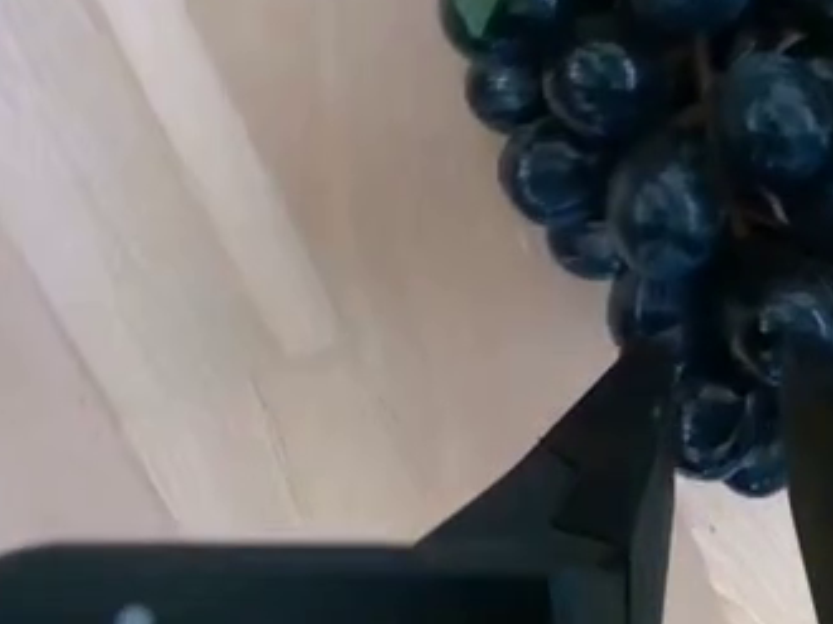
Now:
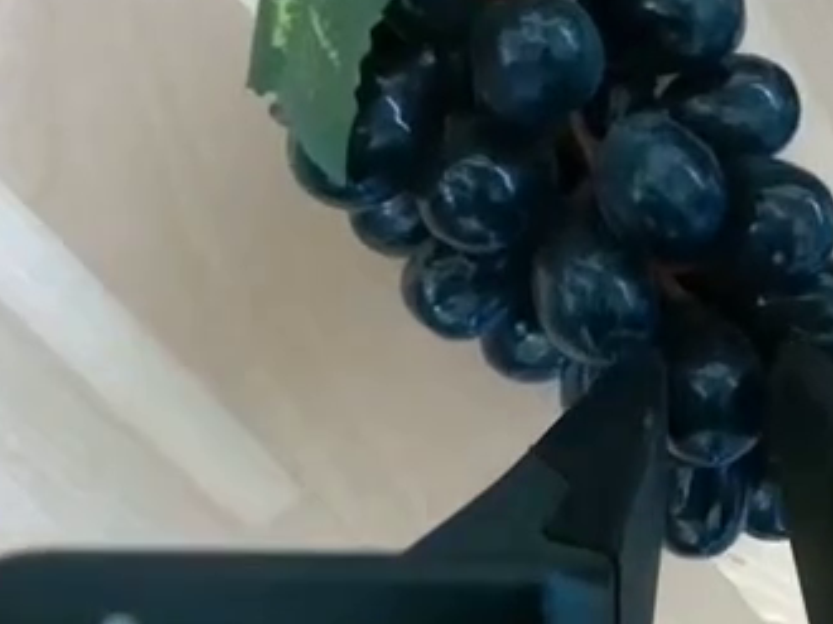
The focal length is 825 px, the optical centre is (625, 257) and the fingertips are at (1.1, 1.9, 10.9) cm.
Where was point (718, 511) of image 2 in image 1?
[729, 445]
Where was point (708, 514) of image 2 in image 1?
[718, 446]
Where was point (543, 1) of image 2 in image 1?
out of view
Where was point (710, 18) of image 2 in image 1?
out of view
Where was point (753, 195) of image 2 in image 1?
out of view
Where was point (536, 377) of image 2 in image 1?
[591, 274]
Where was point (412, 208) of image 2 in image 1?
[534, 81]
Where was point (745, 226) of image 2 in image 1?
out of view
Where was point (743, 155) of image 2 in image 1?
out of view
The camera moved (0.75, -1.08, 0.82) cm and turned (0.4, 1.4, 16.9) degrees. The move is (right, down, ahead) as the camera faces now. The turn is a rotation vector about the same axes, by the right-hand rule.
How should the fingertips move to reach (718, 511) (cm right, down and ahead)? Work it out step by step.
In image 1: (729, 445)
Lens distortion: small
Corrected for the turn = (729, 445) rotated by (-0.4, -1.4, -16.9) degrees = (760, 415)
Shift in y = 415 - 511 = -96 px
Pixels from centre = 415 - 257 = 158 px
Depth = (focal length × move down - pixels from centre × move ahead) / shift = (825 × (-1.08) - 158 × 0.82) / (-96) = (-891 - 129.56) / (-96) = -1020.56 / (-96) = 10.6 cm
Right of the camera = (x - centre x) × depth / focal length = (718 - 625) × 10.6 / 825 = 1.2 cm
Down from the camera = (y - centre y) × depth / focal length = (511 - 257) × 10.6 / 825 = 3.3 cm
Offset = (right, down, depth) - fingertips = (1.2, 3.3, 10.6) - (1.1, 1.9, 10.9) = (0.1, 1.4, -0.3) cm
Is that point where the fingertips would close? maybe
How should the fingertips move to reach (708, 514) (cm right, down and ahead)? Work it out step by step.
In image 1: (718, 446)
Lens distortion: small
Corrected for the turn = (718, 446) rotated by (-0.4, -1.4, -16.9) degrees = (750, 419)
Shift in y = 419 - 514 = -95 px
Pixels from centre = 419 - 257 = 162 px
Depth = (focal length × move down - pixels from centre × move ahead) / shift = (825 × (-1.08) - 162 × 0.82) / (-95) = (-891 - 132.84) / (-95) = -1023.84 / (-95) = 10.8 cm
Right of the camera = (x - centre x) × depth / focal length = (708 - 625) × 10.8 / 825 = 1.1 cm
Down from the camera = (y - centre y) × depth / focal length = (514 - 257) × 10.8 / 825 = 3.4 cm
Offset = (right, down, depth) - fingertips = (1.1, 3.4, 10.8) - (1.1, 1.9, 10.9) = (0.0, 1.5, -0.1) cm
Is that point where the fingertips would close? maybe
